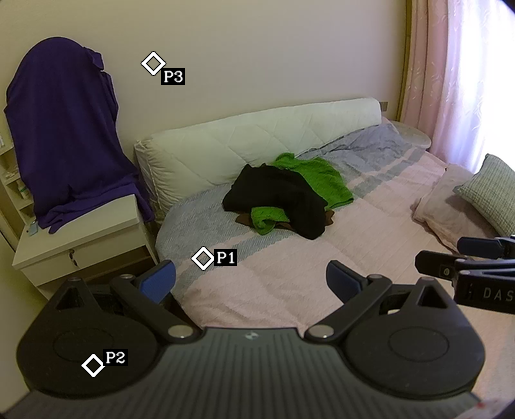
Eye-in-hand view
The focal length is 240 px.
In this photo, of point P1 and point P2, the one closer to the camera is point P2.
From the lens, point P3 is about 716 millimeters away.
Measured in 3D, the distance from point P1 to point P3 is 726 millimeters.
